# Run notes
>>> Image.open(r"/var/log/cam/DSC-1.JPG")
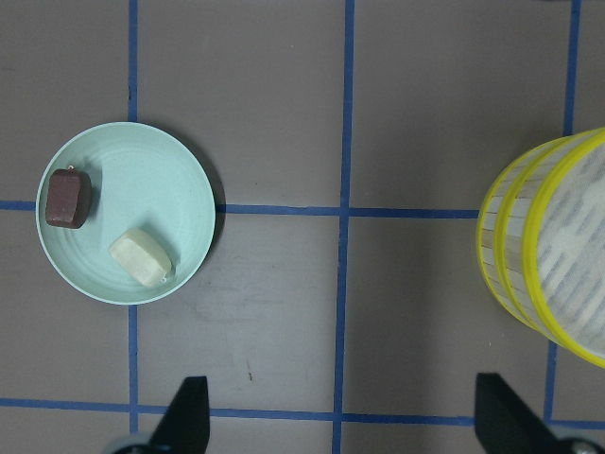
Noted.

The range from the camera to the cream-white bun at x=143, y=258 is 18 in.
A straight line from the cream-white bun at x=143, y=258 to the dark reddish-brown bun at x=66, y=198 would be 4 in long.
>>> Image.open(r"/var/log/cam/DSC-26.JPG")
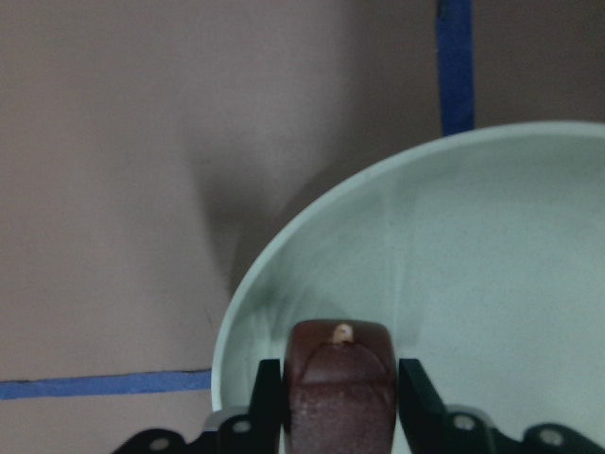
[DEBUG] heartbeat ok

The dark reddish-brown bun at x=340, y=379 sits 5 in from the camera.
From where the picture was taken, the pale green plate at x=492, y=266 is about 6 in away.
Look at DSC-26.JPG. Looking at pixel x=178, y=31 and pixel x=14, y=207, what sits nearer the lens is pixel x=178, y=31.
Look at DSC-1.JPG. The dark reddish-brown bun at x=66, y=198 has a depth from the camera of 18 in.
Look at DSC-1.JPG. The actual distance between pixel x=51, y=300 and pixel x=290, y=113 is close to 14 in.
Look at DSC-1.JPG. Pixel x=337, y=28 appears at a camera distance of 19 in.
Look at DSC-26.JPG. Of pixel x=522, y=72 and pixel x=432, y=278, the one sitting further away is pixel x=432, y=278.
